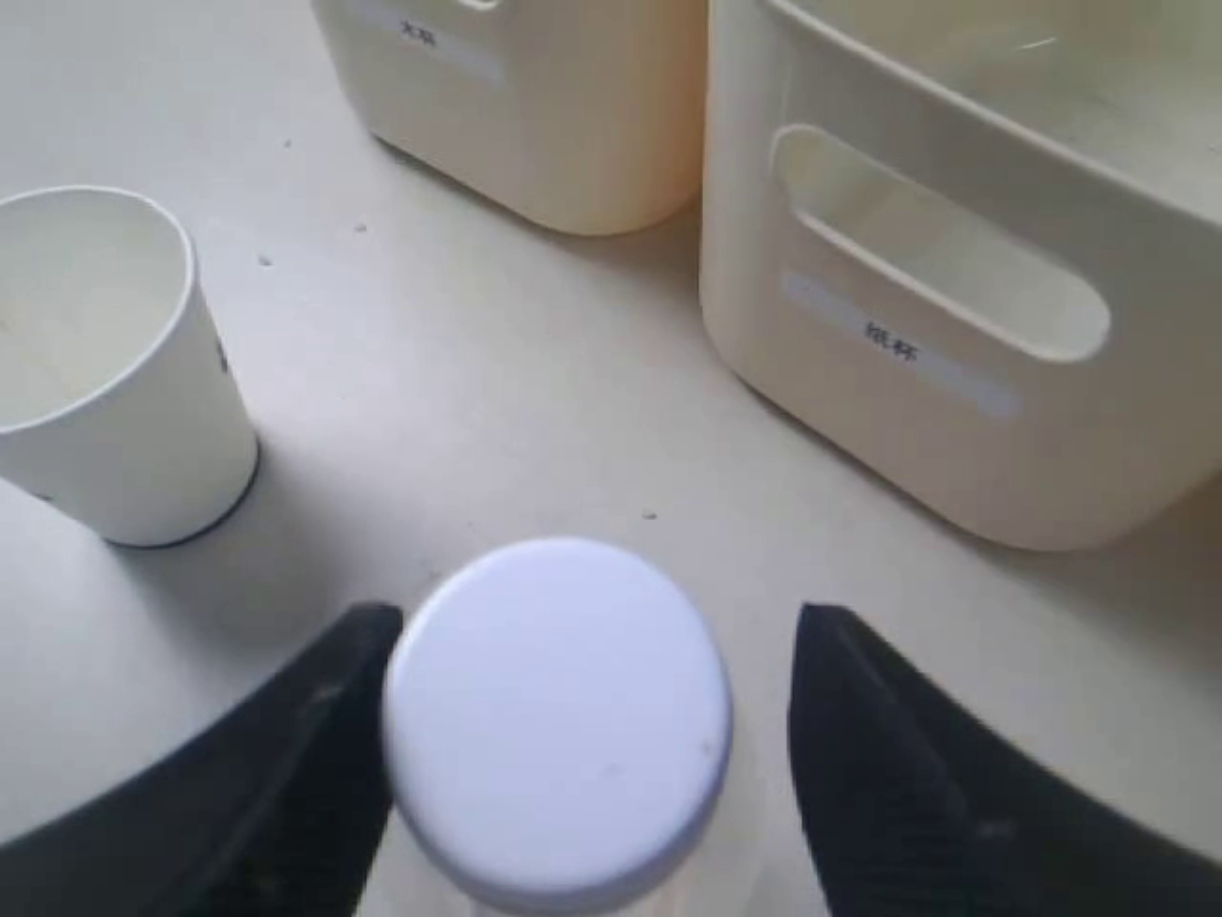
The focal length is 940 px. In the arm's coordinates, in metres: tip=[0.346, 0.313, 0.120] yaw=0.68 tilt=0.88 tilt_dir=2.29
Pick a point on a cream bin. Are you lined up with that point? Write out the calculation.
Cream bin: at (965, 191)
Going straight down, the gripper lands at: (603, 668)
Gap right in the image ~ 0.068 m
Gap up in the image ~ 0.097 m
Image right, in the arm's axes = (cos(yaw), sin(yaw)) = (cos(0.68), sin(0.68)) = (0.778, 0.629)
Image up, in the arm's axes = (-sin(yaw), cos(yaw)) = (-0.629, 0.778)
Move = gap right * image right + gap up * image up = 0.068 * (0.778, 0.629) + 0.097 * (-0.629, 0.778) = (-0.008, 0.118) m
Target = tip + move = (0.346, 0.313) + (-0.008, 0.118) = (0.338, 0.431) m
Length of the move = sqrt((-0.008)**2 + 0.118**2) = 0.118 m
Lined up (within 0.02 m)? 0.118 >= 0.02, so no
